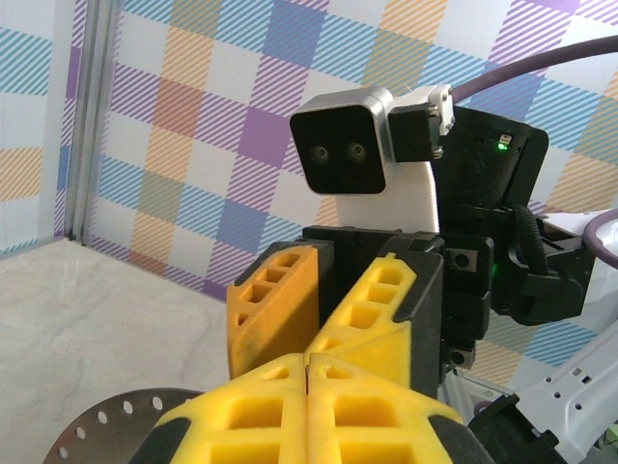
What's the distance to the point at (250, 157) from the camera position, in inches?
The camera is 27.4 in from the point at (250, 157).
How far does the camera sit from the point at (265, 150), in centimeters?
68.9 cm or so.
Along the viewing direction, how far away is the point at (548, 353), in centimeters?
Depth: 67.8 cm.
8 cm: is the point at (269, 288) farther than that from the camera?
yes
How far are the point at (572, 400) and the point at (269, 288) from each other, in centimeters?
Around 35.5 cm, point to point.
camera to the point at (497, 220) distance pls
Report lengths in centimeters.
Close to 22.9 cm.
